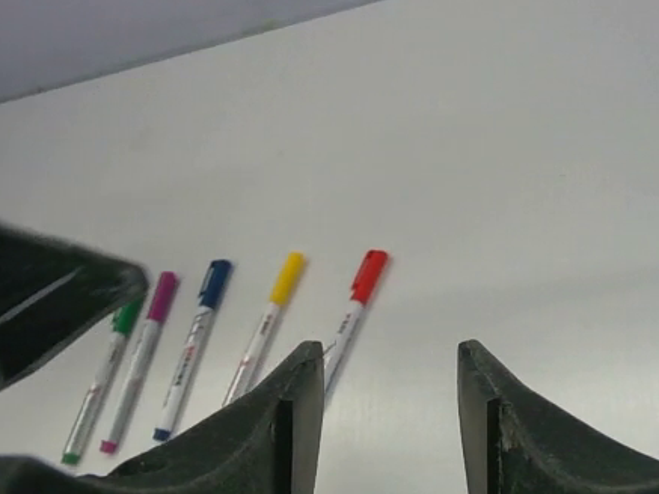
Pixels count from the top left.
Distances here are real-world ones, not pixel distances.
distance from the spot at x=570, y=333 to the spot at x=264, y=398 is roughly 277 millimeters
Between the spot at x=343, y=109 and the spot at x=94, y=419, the one that comes first in depth is the spot at x=94, y=419.
The distance between the lens and the spot at x=242, y=112 is 574 millimeters.
